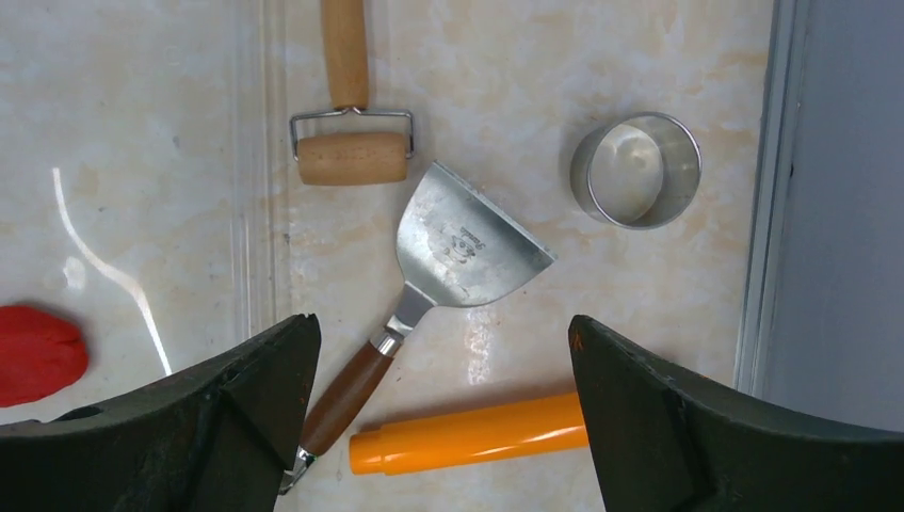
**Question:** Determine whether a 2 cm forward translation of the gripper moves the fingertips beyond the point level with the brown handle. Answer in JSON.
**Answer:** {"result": false}

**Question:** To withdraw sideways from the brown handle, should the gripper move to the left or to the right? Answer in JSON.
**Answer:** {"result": "right"}

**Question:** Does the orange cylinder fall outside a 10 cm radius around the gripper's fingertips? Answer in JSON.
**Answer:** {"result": true}

